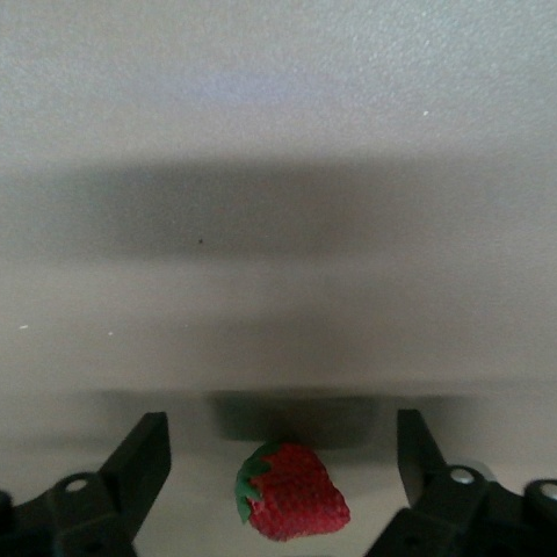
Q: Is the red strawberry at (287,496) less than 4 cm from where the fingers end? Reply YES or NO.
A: YES
